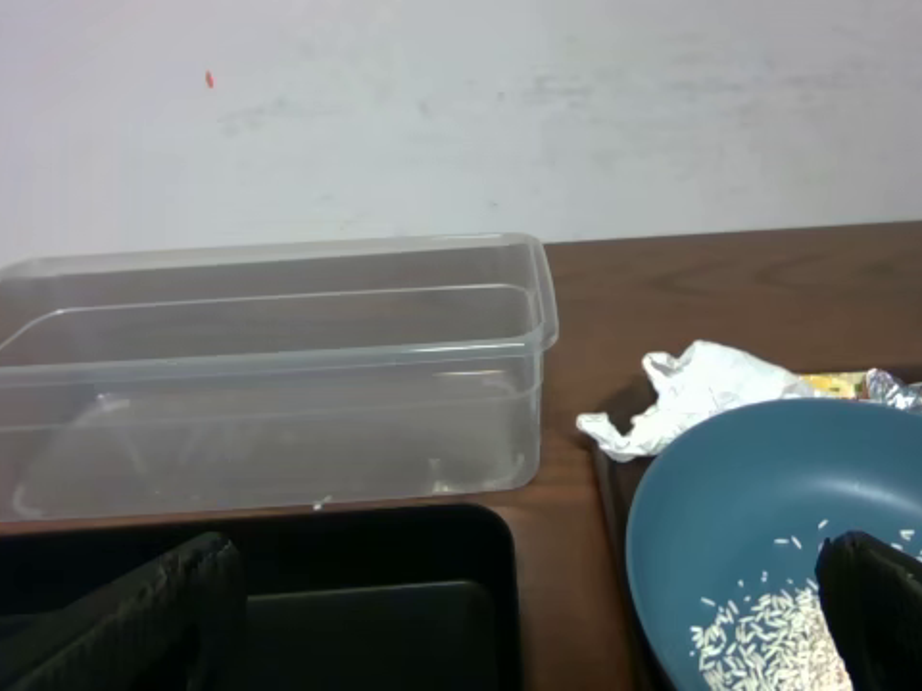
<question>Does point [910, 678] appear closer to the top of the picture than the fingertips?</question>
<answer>No.</answer>
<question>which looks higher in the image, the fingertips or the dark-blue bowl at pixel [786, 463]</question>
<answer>The dark-blue bowl at pixel [786, 463].</answer>
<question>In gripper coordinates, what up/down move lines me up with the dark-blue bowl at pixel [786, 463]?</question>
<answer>Down by 117 mm.</answer>
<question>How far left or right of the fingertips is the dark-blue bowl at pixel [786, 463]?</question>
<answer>Right by 128 mm.</answer>
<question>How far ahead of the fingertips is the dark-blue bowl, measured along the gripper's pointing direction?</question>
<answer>183 mm.</answer>
